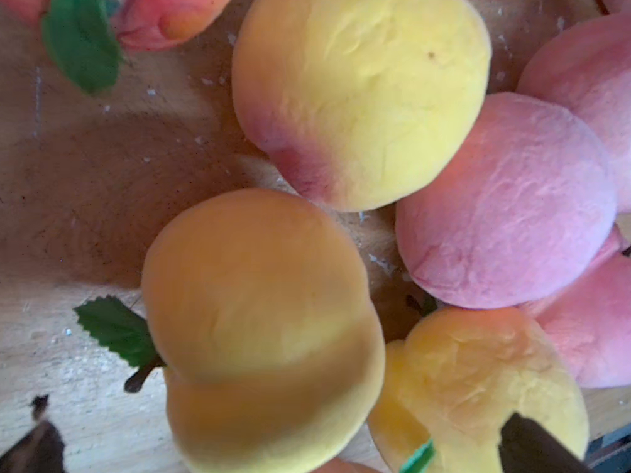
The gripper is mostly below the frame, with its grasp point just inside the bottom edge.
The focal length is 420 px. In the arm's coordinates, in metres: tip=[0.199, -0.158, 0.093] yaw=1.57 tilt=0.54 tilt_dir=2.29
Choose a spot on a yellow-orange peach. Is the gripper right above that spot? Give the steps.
Yellow-orange peach: pixel (266, 336)
Spot straight below the gripper: (252, 422)
Gap right in the image ≈ 0.004 m
Gap up in the image ≈ 0.020 m
Image right, in the arm's axes = (cos(yaw), sin(yaw)) = (cos(1.57), sin(1.57)) = (0.001, 1.000)
Image up, in the arm's axes = (-sin(yaw), cos(yaw)) = (-1.000, 0.001)
Move = gap right × image right + gap up × image up = 0.004 × (0.001, 1.000) + 0.020 × (-1.000, 0.001) = (-0.020, 0.004) m
New position = tip + move = (0.199, -0.158) + (-0.020, 0.004) = (0.179, -0.154) m
Distance to move = √((-0.020)² + 0.004²) = 0.02040 m
Lined up (within 0.02 m)? 0.02040 ≥ 0.02, so no
